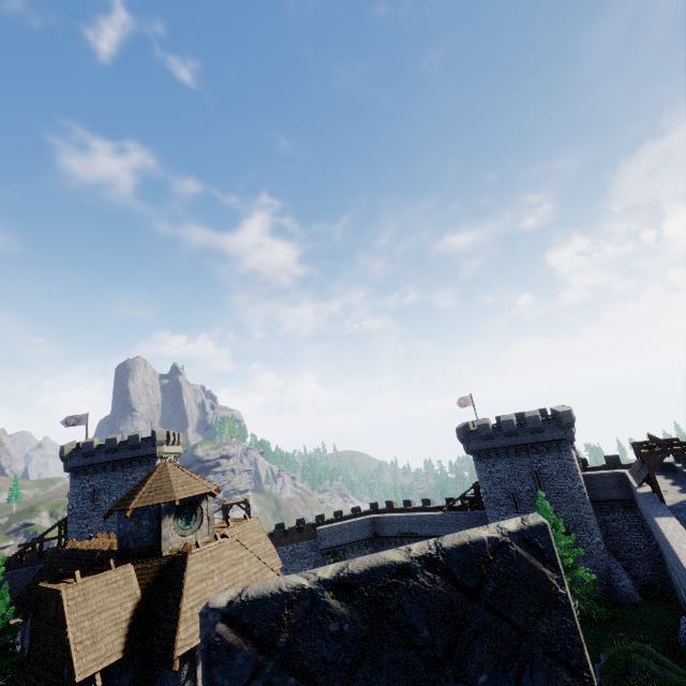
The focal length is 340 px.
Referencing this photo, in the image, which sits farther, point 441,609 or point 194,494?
point 194,494

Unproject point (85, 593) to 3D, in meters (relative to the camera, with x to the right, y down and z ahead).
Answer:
(-12.37, 12.01, 16.45)

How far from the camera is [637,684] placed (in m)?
18.4

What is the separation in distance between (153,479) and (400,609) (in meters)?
24.8

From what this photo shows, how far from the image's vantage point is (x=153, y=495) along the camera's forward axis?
20297 millimetres

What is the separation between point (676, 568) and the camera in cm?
1762

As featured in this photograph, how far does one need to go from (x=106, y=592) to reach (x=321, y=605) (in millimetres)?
22728

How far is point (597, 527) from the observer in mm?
32844

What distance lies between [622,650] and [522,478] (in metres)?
15.8

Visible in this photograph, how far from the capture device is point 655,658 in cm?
2050

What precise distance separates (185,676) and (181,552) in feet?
17.3

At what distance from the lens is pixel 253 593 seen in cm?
116

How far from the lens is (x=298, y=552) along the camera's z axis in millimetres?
46438

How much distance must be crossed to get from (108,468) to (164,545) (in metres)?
30.0

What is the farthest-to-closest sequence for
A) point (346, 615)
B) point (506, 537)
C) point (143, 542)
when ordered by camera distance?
point (143, 542) → point (506, 537) → point (346, 615)

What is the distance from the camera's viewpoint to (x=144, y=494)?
2036 centimetres

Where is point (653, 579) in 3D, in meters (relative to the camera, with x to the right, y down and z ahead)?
(29.09, 22.16, 32.16)

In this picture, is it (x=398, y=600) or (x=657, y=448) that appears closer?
(x=398, y=600)

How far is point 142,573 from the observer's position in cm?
1831

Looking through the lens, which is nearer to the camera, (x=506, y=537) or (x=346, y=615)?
(x=346, y=615)

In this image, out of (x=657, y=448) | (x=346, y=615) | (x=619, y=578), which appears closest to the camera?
(x=346, y=615)

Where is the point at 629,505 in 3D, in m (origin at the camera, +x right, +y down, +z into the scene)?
(28.00, 15.86, 33.50)

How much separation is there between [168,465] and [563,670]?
25.6m
